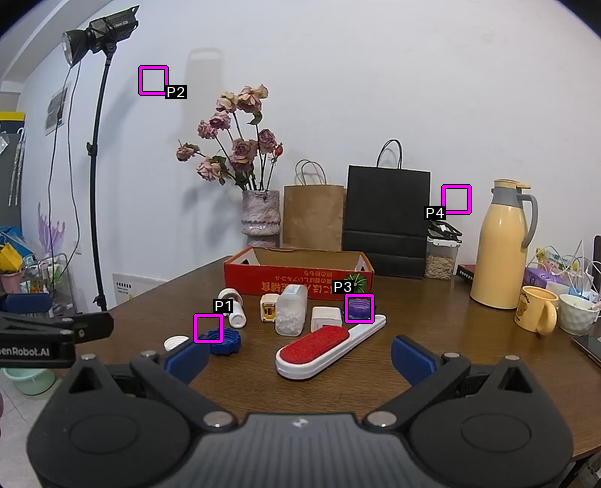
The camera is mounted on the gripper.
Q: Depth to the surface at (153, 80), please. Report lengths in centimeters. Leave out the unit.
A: 95.7
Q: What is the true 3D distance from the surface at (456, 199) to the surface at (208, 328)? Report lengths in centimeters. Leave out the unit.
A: 84.6
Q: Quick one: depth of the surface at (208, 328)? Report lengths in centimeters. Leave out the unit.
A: 45.3
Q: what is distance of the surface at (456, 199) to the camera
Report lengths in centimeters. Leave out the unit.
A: 82.1
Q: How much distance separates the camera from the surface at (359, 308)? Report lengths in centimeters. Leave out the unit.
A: 50.5
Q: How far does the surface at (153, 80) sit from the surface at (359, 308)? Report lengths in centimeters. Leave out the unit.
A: 134.9
